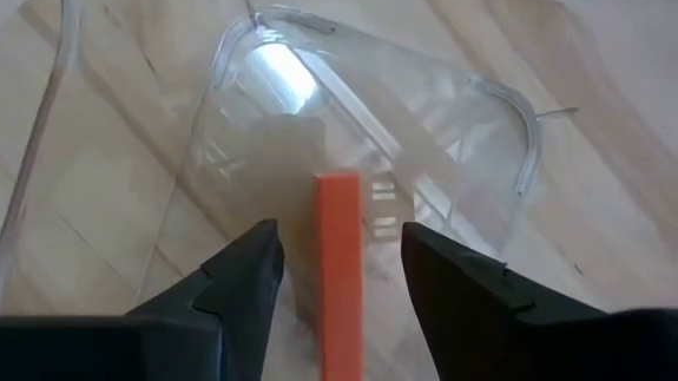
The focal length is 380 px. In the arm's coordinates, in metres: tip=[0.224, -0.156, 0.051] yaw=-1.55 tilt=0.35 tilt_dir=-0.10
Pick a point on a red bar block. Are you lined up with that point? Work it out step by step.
Red bar block: pixel (339, 203)
Where the gripper would land: (331, 222)
Gap right in the picture: about 0.003 m
Gap up in the picture: about 0.007 m
Picture right, in the arm's axes = (cos(yaw), sin(yaw)) = (cos(-1.55), sin(-1.55)) = (0.021, -1.000)
Picture up, in the arm's axes = (-sin(yaw), cos(yaw)) = (1.000, 0.021)
Move = gap right * picture right + gap up * picture up = 0.003 * (0.021, -1.000) + 0.007 * (1.000, 0.021) = (0.007, -0.003) m
Target = tip + move = (0.224, -0.156) + (0.007, -0.003) = (0.231, -0.159) m
Length of the move = sqrt(0.007^2 + (-0.003)^2) = 0.008 m
Lined up (within 0.02 m)? 0.008 < 0.02, so yes
